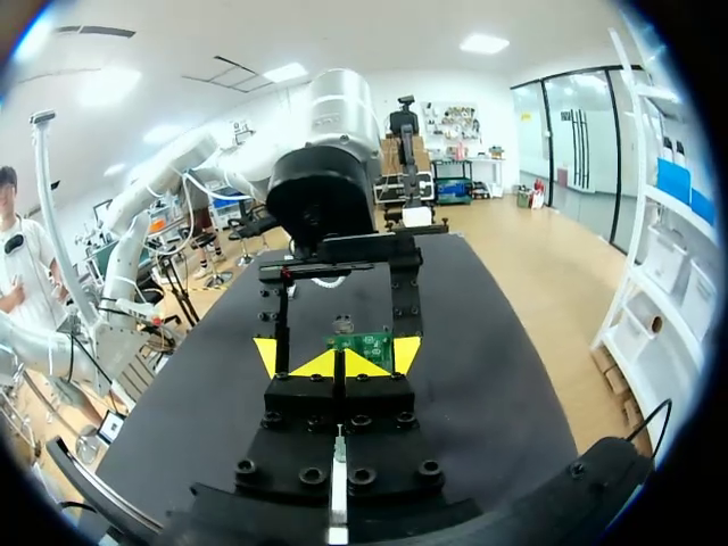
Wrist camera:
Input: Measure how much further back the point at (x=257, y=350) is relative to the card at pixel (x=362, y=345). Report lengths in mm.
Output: 197 mm
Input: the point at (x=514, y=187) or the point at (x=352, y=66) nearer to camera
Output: the point at (x=352, y=66)
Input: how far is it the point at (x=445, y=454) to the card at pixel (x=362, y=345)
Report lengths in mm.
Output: 172 mm
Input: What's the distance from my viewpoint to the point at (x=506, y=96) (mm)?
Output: 2844 mm
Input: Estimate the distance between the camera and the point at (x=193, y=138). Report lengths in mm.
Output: 469 mm
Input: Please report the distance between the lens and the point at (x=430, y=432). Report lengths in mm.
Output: 219 mm
